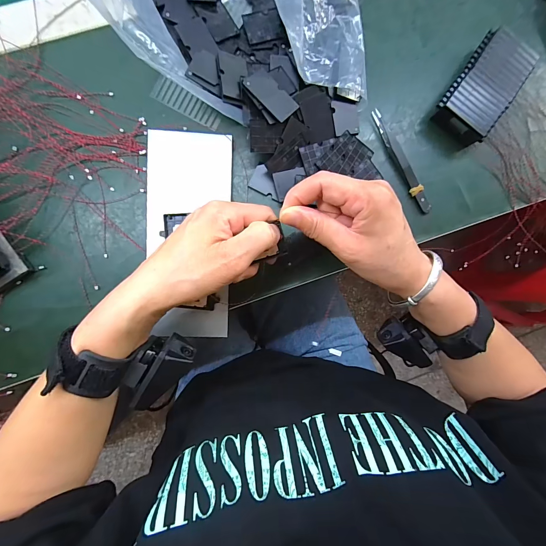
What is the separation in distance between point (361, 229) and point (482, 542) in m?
0.21

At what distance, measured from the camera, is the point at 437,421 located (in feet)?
0.88

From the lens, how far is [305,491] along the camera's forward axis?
0.22 meters

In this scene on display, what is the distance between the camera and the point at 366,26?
1.015ft

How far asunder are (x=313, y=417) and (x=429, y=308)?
144mm

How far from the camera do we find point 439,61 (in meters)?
0.31

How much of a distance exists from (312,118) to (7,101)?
0.938ft

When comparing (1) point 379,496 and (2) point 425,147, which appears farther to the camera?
(2) point 425,147

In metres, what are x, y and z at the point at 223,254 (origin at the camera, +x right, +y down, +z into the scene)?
(-0.034, -0.012, 0.211)

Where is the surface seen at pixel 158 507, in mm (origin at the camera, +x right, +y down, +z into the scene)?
(-84, 175, 219)

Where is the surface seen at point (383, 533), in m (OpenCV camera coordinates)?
(0.070, 0.165, 0.179)

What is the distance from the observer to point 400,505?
0.628 feet

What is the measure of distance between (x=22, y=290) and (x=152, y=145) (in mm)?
190

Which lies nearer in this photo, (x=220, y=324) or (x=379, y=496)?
(x=379, y=496)

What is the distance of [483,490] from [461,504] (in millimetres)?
23

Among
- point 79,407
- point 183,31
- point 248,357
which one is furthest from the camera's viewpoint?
point 248,357

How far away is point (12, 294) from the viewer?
11.79 inches

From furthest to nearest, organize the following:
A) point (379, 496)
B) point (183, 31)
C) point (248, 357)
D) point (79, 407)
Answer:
point (248, 357)
point (183, 31)
point (79, 407)
point (379, 496)

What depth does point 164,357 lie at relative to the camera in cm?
24.0

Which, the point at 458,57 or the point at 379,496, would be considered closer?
the point at 379,496

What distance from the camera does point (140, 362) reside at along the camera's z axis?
0.797 ft

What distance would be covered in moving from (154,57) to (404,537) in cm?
40.5

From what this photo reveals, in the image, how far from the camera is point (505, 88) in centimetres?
28.6
